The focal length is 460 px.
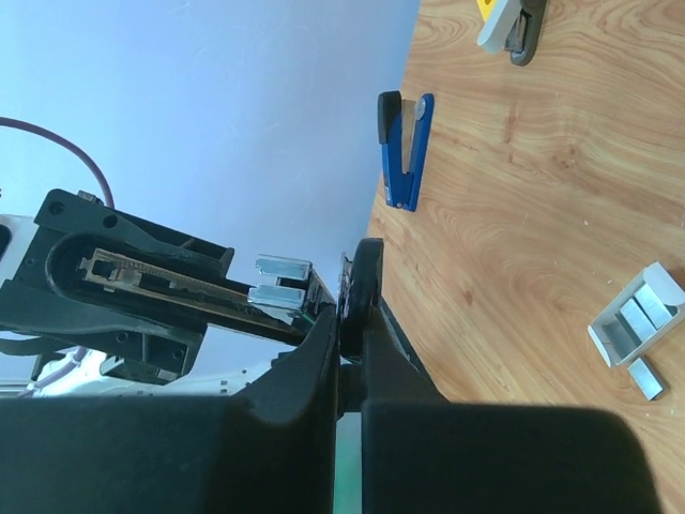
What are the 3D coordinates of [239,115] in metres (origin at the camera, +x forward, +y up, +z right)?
(0.729, 0.222, -0.160)

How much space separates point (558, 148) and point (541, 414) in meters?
0.370

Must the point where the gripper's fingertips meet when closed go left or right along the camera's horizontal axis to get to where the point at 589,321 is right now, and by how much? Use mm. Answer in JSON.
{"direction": "right", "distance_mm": 166}

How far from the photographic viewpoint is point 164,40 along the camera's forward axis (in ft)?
2.196

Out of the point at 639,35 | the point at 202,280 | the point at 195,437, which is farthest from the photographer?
the point at 639,35

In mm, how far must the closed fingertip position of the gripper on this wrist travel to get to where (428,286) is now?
411

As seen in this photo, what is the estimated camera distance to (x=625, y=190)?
0.288 meters

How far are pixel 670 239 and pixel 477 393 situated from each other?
23.1 centimetres

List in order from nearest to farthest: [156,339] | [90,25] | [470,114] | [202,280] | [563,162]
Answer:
1. [202,280]
2. [156,339]
3. [563,162]
4. [470,114]
5. [90,25]

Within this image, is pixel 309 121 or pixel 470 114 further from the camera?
pixel 309 121

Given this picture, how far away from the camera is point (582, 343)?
1.018ft

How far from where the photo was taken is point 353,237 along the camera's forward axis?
0.853m

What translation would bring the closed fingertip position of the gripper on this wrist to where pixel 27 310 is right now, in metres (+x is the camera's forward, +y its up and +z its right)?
(0.087, -0.007, -0.159)

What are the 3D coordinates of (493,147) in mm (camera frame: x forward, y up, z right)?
(440, 107, 148)

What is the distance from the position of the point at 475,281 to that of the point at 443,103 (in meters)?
0.238

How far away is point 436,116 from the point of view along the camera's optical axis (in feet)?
1.870

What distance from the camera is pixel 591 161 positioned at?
1.044 ft

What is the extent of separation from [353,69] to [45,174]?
490 millimetres

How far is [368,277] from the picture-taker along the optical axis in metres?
0.135

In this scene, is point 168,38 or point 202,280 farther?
point 168,38

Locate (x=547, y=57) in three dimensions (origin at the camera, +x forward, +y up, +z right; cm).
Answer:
(37.4, 16.8, 17.3)

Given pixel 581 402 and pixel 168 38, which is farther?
pixel 168 38

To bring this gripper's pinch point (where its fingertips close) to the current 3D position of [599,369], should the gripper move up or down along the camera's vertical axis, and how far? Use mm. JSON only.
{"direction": "down", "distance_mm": 56}

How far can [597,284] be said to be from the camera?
0.302 m

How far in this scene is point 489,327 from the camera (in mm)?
419

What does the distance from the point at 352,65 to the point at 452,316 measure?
1.479ft

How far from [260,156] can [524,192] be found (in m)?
0.486
